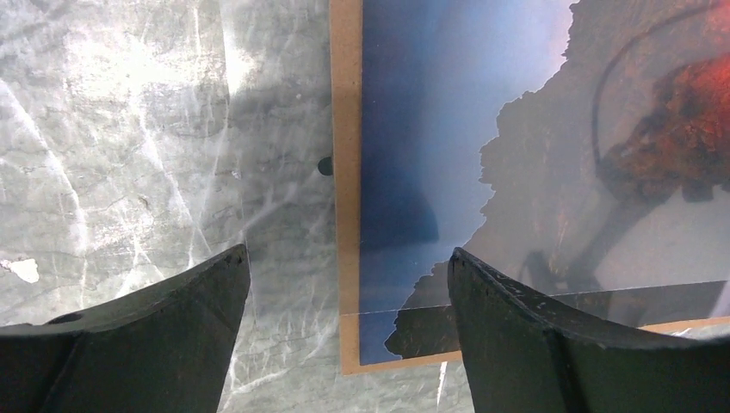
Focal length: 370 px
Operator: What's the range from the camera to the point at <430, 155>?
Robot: It's 14.3 cm away.
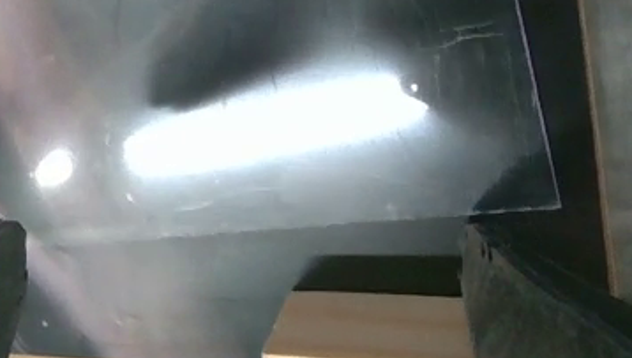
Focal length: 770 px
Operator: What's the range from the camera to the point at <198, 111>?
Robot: It's 15.8 cm away.
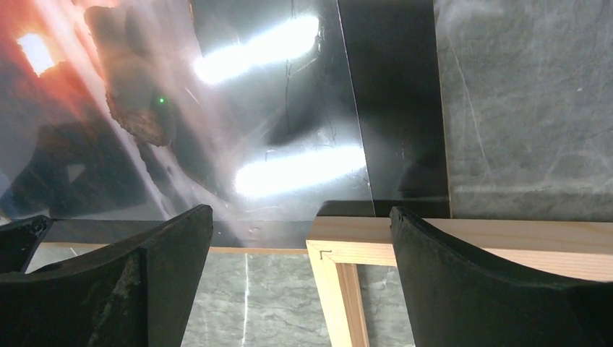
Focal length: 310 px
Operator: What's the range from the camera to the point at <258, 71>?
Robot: It's 14.8 cm away.
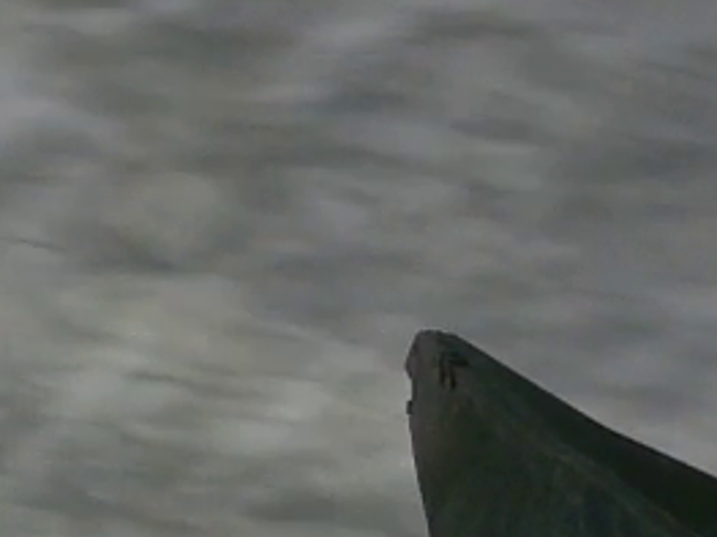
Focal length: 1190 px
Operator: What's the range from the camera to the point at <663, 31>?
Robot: It's 15.5 cm away.
